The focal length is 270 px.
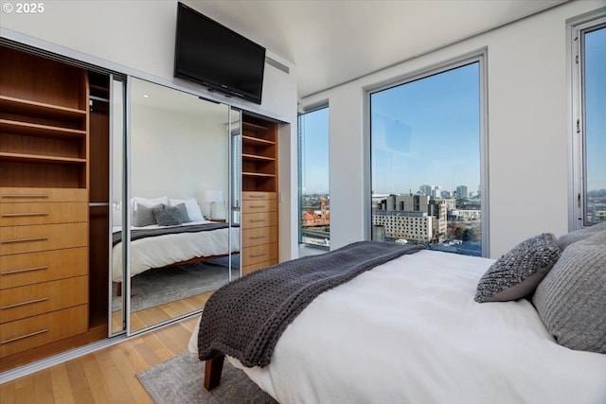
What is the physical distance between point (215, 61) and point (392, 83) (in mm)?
2252

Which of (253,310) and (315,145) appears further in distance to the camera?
(315,145)

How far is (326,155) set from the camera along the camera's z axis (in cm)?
415

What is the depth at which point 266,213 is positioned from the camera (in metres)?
3.42

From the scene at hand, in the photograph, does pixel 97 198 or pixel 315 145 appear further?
pixel 315 145

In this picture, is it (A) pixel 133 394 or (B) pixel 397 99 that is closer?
(A) pixel 133 394

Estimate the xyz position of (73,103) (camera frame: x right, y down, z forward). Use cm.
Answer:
(-174, -75, 204)

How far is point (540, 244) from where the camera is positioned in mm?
1198

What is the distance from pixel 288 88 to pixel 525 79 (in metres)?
2.45

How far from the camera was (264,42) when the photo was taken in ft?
9.58

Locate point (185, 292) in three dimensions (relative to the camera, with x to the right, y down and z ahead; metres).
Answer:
(-1.14, 0.88, 2.60)

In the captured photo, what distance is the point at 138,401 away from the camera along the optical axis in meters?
1.39

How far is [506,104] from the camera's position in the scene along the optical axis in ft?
8.52

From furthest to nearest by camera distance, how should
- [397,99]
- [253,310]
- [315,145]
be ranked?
[315,145] → [397,99] → [253,310]

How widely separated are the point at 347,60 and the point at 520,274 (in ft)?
9.70

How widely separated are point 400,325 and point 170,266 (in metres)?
2.15

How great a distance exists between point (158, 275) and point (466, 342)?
7.57ft

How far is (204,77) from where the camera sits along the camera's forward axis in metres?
2.37

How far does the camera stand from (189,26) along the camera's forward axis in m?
2.18

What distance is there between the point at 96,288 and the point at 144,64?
5.84 feet

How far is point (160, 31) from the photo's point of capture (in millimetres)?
2160

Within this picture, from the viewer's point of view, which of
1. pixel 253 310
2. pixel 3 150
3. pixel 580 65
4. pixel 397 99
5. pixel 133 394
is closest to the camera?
pixel 253 310

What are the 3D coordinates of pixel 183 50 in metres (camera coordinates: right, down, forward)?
(-0.97, -1.23, 2.19)
